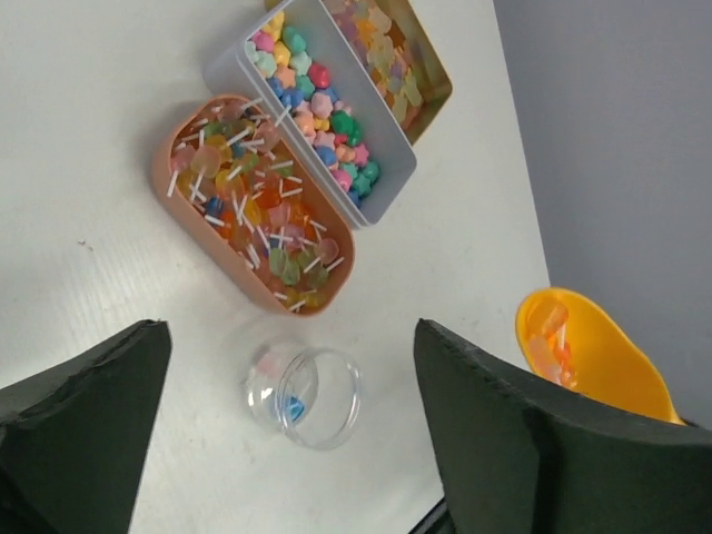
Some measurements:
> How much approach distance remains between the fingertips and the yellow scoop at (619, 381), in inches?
About 1.6 inches along the axis.
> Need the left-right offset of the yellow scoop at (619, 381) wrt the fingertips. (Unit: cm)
Around 17.9 centimeters right.
